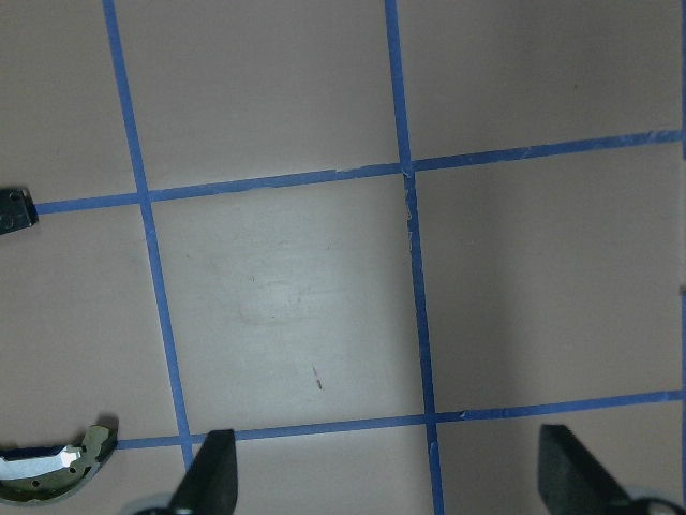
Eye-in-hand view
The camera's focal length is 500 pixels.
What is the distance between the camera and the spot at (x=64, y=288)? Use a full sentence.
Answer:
Looking through the camera, the spot at (x=64, y=288) is about 46.9 cm away.
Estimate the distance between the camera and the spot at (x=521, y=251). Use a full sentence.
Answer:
The estimated depth of the spot at (x=521, y=251) from the camera is 44.8 cm.
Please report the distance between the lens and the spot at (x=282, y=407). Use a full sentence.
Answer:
The z-distance from the camera to the spot at (x=282, y=407) is 48.1 cm.
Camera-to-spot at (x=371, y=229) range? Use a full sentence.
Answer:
The scene depth at the spot at (x=371, y=229) is 44.9 cm.
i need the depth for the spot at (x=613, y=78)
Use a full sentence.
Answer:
Along the camera's viewing axis, the spot at (x=613, y=78) is 42.1 cm out.
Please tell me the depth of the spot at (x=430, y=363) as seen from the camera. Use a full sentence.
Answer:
The spot at (x=430, y=363) lies at roughly 46.8 cm from the camera.
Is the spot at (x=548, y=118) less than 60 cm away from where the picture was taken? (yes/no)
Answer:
yes
